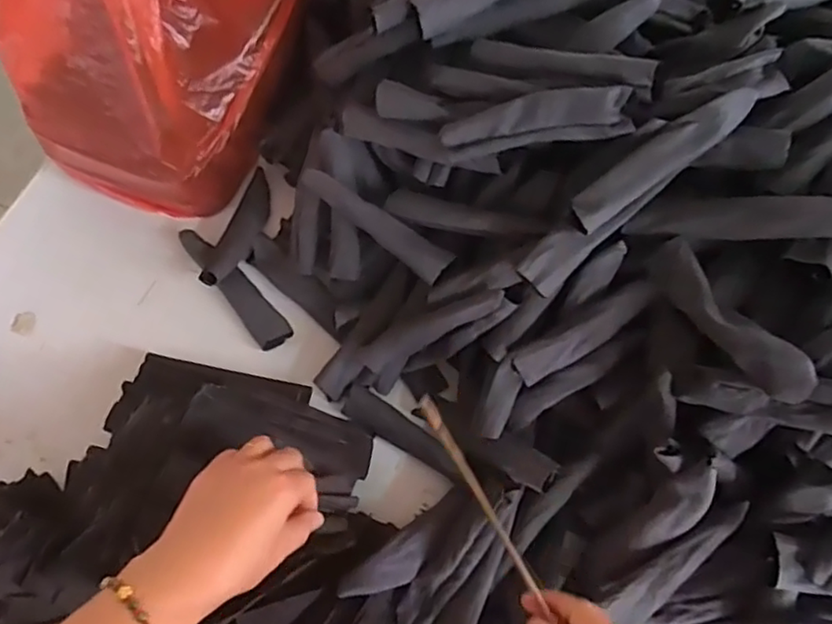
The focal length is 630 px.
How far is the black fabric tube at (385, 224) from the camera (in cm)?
56.9
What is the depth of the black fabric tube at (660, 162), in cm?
45.9
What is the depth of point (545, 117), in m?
0.477
